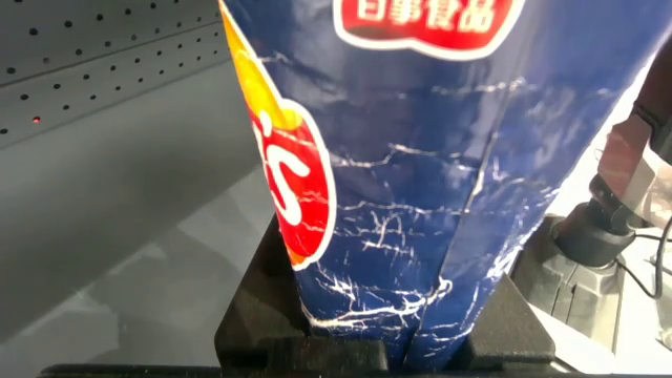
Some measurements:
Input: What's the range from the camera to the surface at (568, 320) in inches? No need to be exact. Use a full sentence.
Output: The distance between the lens and the surface at (568, 320) is 14 in.
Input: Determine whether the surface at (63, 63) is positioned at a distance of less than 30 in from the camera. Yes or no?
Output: yes
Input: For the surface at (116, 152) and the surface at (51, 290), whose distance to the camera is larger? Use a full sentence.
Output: In terms of distance to the camera, between the surface at (116, 152) and the surface at (51, 290) the larger belongs to the surface at (116, 152).
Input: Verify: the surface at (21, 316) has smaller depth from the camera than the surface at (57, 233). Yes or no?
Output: yes
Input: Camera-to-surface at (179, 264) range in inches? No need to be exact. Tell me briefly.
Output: The scene depth at the surface at (179, 264) is 11 in.
